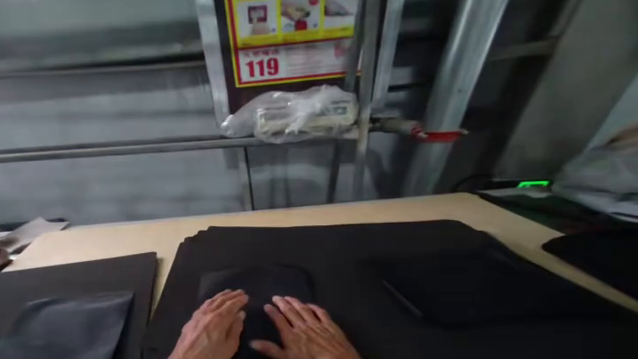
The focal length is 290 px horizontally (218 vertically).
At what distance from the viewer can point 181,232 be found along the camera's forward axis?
0.61 m

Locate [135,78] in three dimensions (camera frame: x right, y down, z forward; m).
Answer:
(-0.830, -0.623, 1.292)

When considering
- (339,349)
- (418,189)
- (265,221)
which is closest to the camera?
(339,349)

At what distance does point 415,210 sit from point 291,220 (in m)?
0.32

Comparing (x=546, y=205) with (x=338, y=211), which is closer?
(x=338, y=211)

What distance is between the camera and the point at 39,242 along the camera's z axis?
53.8cm

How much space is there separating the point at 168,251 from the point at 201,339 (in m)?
0.37

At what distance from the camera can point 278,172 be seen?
1.70 m

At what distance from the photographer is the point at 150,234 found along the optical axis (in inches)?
23.90

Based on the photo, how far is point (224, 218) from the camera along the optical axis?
68.9cm

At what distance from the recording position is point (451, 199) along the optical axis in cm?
93.2

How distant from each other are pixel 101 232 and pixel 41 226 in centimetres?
24.0

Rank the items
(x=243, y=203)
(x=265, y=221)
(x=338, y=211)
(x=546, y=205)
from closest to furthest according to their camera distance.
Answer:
1. (x=265, y=221)
2. (x=338, y=211)
3. (x=546, y=205)
4. (x=243, y=203)

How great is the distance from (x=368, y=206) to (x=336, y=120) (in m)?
0.32

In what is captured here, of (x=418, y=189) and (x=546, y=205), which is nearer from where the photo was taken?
(x=546, y=205)

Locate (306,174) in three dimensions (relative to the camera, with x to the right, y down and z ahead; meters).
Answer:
(-0.082, -0.034, 1.806)

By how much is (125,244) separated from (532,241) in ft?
2.79

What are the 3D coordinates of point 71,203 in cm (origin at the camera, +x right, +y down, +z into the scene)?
(-146.9, 14.7, 141.8)

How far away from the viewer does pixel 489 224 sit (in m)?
0.75

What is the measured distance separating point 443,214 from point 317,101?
1.623 feet

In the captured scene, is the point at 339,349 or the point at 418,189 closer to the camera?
the point at 339,349

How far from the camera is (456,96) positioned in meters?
1.12

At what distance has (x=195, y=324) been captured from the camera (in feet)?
0.87
